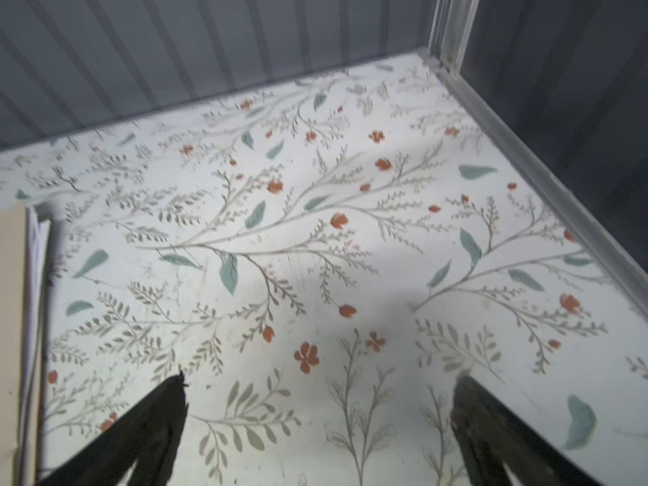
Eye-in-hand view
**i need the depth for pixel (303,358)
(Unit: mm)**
Approximately 180 mm.

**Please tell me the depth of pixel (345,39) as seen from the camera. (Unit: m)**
Somewhere near 0.374 m.

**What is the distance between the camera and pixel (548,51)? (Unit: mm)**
Depth: 260 mm.

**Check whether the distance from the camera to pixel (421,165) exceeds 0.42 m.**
no

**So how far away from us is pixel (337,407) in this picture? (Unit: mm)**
164 mm.

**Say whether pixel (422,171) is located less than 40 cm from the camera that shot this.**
yes

